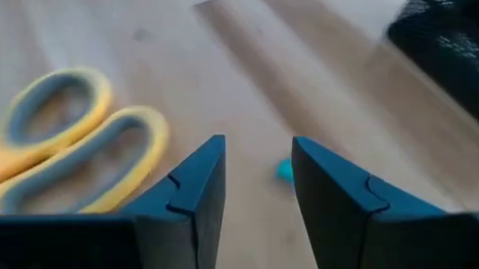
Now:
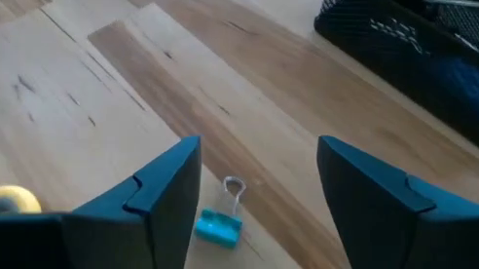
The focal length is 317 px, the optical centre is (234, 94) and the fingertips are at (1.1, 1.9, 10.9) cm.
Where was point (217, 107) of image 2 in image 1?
[297, 80]
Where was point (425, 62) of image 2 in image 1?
out of view
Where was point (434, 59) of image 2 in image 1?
out of view
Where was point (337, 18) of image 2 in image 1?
[409, 27]
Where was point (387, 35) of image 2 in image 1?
[452, 49]
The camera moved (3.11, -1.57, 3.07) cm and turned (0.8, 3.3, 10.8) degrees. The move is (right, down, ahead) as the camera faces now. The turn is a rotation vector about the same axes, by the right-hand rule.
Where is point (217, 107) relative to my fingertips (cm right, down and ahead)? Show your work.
Same point in image 1: (297, 80)
Lens distortion: small
Corrected for the turn = (297, 80) rotated by (-0.8, -3.3, -10.8) degrees = (275, 75)
Parallax in x = 275 − 217 = 58 px
Pixels from centre = 275 − 234 = 41 px
Depth = (focal length × move right − pixels from centre × move ahead) ÷ parallax = (317 × 3.11 − 41 × 3.07) ÷ 58 = (985.87 − 125.87) ÷ 58 = 860 ÷ 58 = 14.8 cm
Right of the camera = (x − centre x) × depth ÷ focal length = (217 − 234) × 14.8 ÷ 317 = -0.8 cm
Down from the camera = (y − centre y) × depth ÷ focal length = (107 − 94) × 14.8 ÷ 317 = 0.6 cm
Offset = (right, down, depth) − fingertips = (-0.8, 0.6, 14.8) − (1.1, 1.9, 10.9) = (-1.9, -1.3, 3.9) cm
Would the fingertips close on that exact spot? no
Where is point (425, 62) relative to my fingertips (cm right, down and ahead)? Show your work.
Same point in image 1: out of view, so can't triangulate
Depth by eye ≈ 14.7 cm
Right of the camera = (x − centre x) × depth ÷ focal length = (425 − 234) × 14.7 ÷ 317 = 8.9 cm
Down from the camera = (y − centre y) × depth ÷ focal length = (62 − 94) × 14.7 ÷ 317 = -1.5 cm
Offset = (right, down, depth) − fingertips = (8.9, -1.5, 14.7) − (1.1, 1.9, 10.9) = (7.8, -3.4, 3.8) cm
Would the fingertips close on that exact spot? no
